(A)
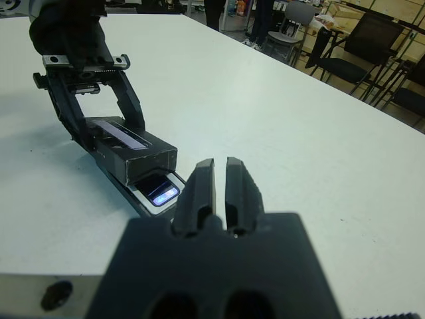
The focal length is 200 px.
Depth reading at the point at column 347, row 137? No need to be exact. approx. 377 millimeters
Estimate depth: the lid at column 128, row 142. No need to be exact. approx. 192 millimeters
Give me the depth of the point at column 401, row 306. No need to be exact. approx. 177 millimeters
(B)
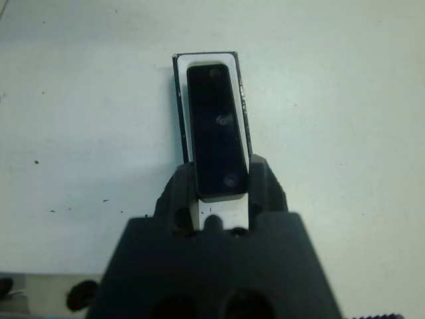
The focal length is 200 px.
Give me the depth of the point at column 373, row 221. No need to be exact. approx. 171 millimeters
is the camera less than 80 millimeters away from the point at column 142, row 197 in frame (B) no
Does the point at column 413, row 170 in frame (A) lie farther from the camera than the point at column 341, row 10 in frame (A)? no
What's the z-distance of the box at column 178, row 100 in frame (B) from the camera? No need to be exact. approx. 142 millimeters
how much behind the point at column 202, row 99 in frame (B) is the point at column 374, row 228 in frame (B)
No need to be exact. approx. 42 millimeters
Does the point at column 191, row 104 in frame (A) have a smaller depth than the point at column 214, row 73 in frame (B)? no
